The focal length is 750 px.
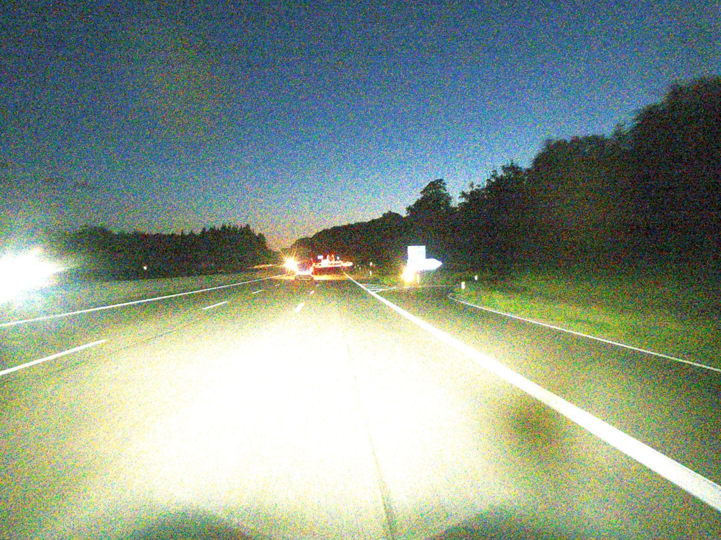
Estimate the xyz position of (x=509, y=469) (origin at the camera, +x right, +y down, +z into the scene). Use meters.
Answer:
(1.15, 1.47, 5.80)

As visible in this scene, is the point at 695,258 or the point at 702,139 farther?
the point at 702,139

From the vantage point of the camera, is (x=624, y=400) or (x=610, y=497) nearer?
(x=610, y=497)

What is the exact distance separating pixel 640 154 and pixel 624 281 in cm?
493

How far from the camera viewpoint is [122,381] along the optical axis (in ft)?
32.7

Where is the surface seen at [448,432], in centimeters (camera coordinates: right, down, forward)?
(83, 147, 711)

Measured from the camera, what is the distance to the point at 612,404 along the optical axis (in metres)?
8.71

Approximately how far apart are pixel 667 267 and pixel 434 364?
18116 millimetres

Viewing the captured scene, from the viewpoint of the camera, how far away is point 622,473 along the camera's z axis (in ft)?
19.1

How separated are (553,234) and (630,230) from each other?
31.2 feet

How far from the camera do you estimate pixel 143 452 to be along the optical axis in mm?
6159

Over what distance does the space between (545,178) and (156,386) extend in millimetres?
40624

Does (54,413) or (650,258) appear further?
(650,258)

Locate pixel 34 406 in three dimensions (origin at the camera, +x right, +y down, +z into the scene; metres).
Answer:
(-3.56, 1.42, 8.06)

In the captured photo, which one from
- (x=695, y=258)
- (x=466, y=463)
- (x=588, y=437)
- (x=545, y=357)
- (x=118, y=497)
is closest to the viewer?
(x=118, y=497)

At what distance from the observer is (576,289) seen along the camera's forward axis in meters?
34.2

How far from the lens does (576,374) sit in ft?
37.0

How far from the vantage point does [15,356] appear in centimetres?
1254

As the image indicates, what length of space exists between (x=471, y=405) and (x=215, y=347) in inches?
281

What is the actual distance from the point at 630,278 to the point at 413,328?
45.5 feet

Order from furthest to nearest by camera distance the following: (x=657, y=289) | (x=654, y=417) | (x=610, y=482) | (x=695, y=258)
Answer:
(x=657, y=289), (x=695, y=258), (x=654, y=417), (x=610, y=482)

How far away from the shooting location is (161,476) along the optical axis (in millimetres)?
5443

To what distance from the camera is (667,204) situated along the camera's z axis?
1238 inches
